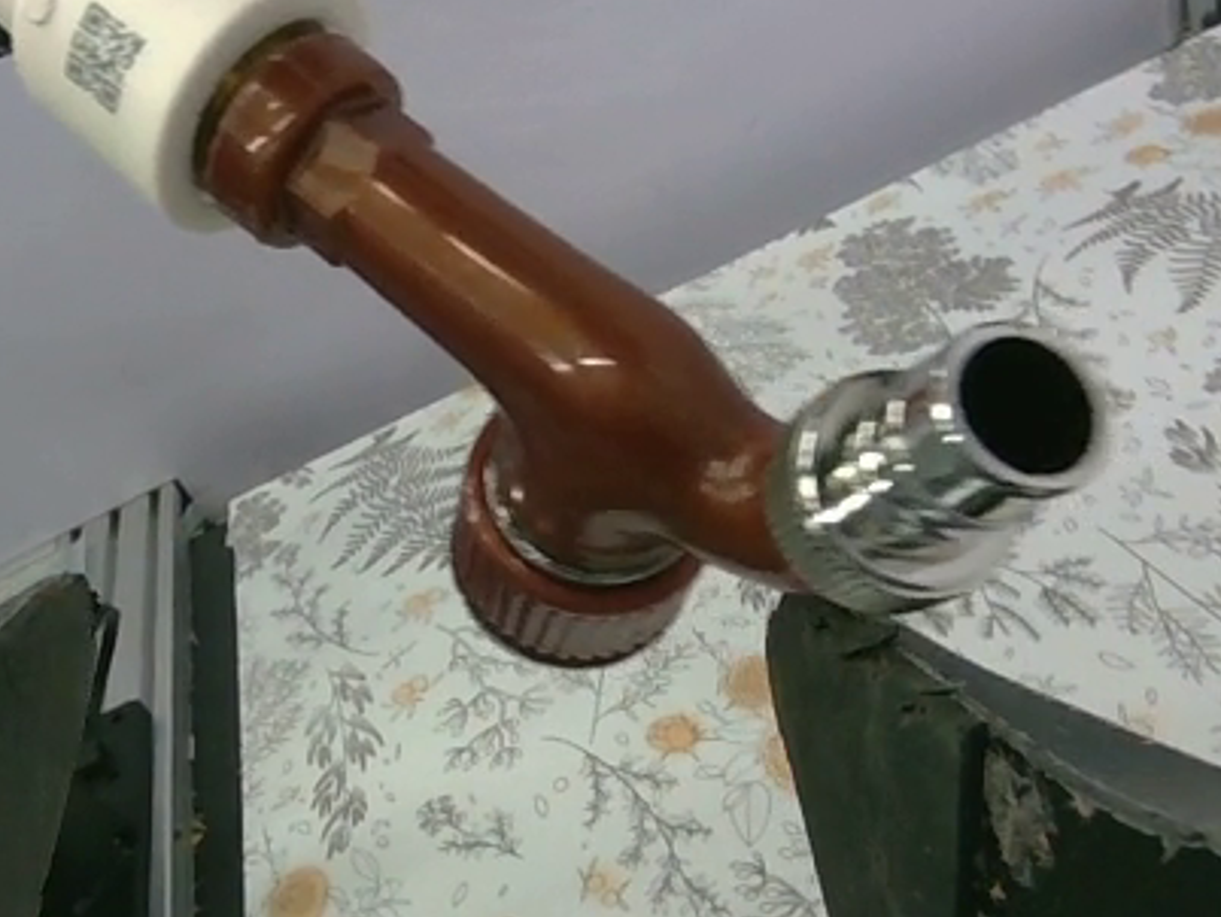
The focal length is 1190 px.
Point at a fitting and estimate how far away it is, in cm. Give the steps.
Position in the image: (912, 478)
Opposite edges: (779, 537), (1100, 407)
Span in pixels = √((1100 − 779)² + (537 − 407)²) = 346 px
True span ≈ 3.2 cm
Distance from the camera = focal length × true span ÷ span in pixels = 1190 × 3.2 ÷ 346 = 11.0 cm
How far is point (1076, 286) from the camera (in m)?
0.562
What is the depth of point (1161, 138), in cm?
62.3
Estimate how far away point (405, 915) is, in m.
0.447
